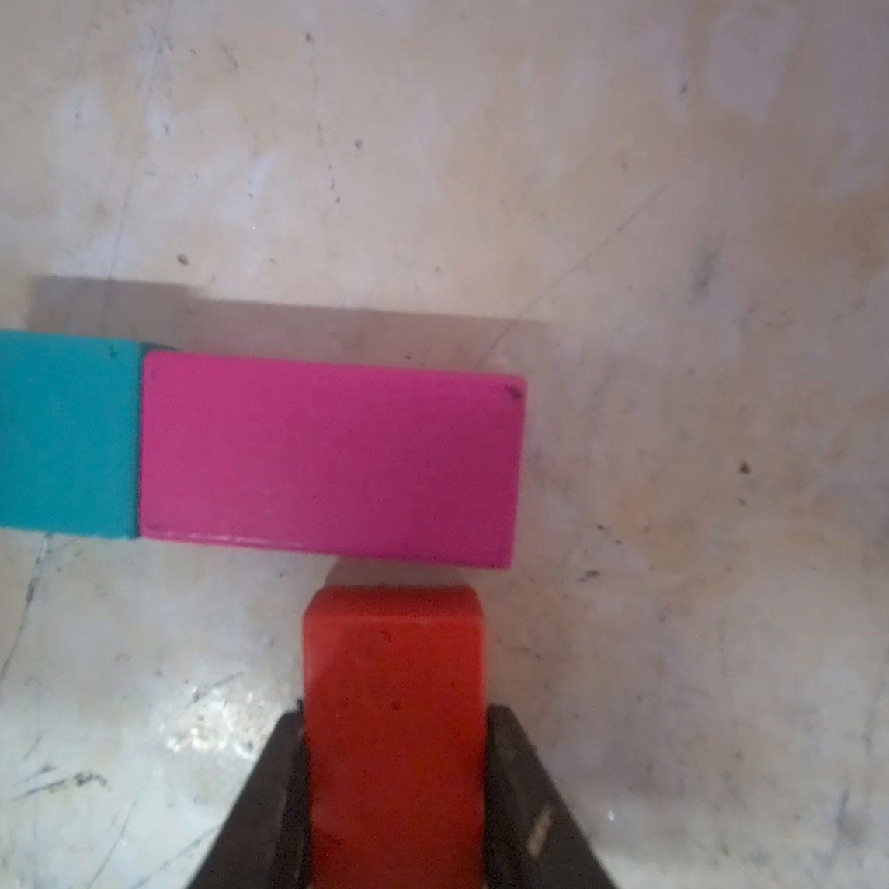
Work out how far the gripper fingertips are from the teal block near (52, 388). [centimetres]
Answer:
8.3 cm from the fingertips.
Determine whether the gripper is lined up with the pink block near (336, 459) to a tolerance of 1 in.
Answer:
No.
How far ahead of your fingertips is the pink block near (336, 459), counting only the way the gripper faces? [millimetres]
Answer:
Close to 10 mm.
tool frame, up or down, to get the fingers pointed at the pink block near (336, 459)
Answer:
The gripper should go up.
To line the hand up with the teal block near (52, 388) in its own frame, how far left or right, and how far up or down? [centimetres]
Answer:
Move the gripper 5.4 cm to the left and 6.0 cm up.
